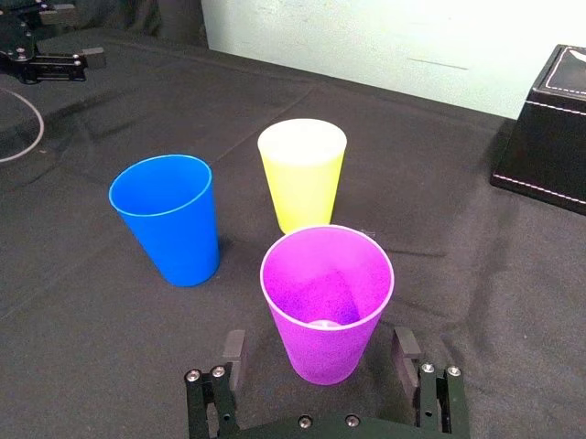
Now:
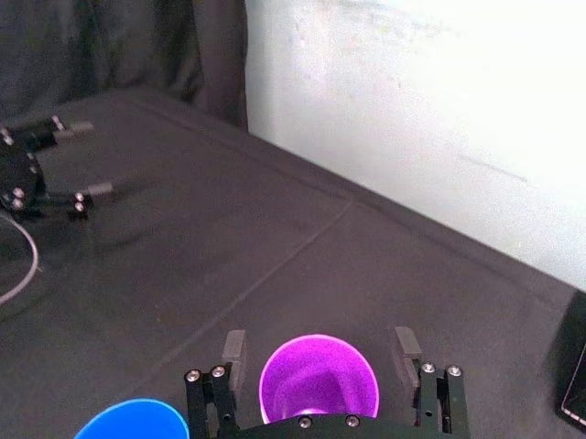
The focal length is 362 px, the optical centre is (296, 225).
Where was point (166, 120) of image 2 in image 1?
[132, 48]
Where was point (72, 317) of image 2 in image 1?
[80, 179]
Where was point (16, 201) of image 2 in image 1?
[19, 56]
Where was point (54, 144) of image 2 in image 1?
[41, 24]
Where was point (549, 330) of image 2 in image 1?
[486, 142]
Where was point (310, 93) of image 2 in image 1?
[267, 24]
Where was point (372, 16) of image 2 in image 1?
out of view
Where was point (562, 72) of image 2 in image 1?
out of view
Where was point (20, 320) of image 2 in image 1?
[33, 185]
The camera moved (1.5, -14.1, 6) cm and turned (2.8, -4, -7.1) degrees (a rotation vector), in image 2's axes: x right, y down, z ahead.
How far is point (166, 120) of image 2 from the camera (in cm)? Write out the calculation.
Match in image 1: (132, 48)
Lens distortion: small
Without the rotation = (132, 48) rotated by (-2.8, 4, 7.1) degrees = (186, 57)
Disparity in y = 57 - 120 = -63 px
Pixels from centre = 57 - 225 = -168 px
Depth = (focal length · move down - pixels from centre · move ahead) / disparity = (362 · (-14.1) - (-168) · 6) / (-63) = (-5104.2 - (-1008)) / (-63) = -4096.2 / (-63) = 65.0 cm
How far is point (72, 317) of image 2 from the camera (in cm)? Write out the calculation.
Match in image 1: (80, 179)
Lens distortion: small
Without the rotation = (80, 179) rotated by (-2.8, 4, 7.1) degrees = (120, 175)
Disparity in y = 175 - 317 = -142 px
Pixels from centre = 175 - 225 = -50 px
Depth = (focal length · move down - pixels from centre · move ahead) / disparity = (362 · (-14.1) - (-50) · 6) / (-142) = (-5104.2 - (-300)) / (-142) = -4804.2 / (-142) = 33.8 cm
